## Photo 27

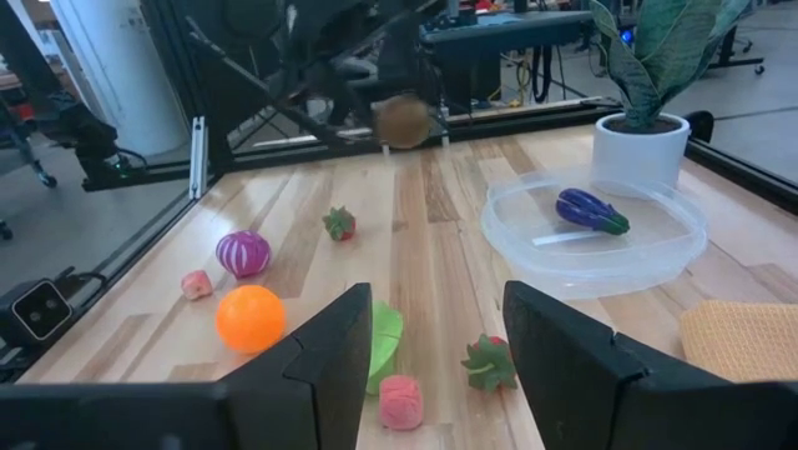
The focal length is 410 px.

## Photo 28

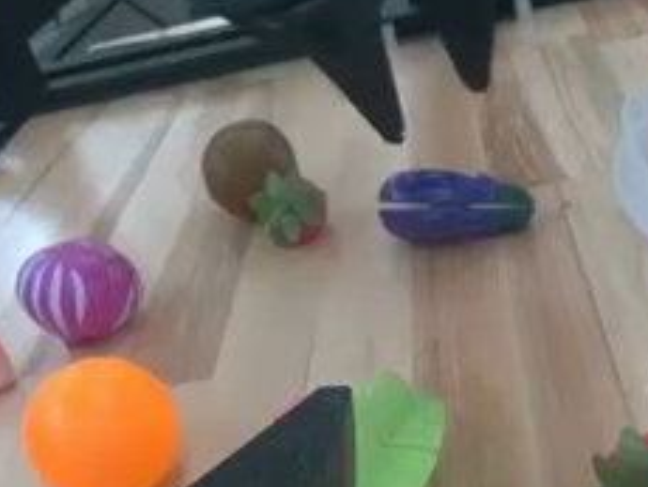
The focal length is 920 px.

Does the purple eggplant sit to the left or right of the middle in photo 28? Right.
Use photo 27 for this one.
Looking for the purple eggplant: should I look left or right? Right.
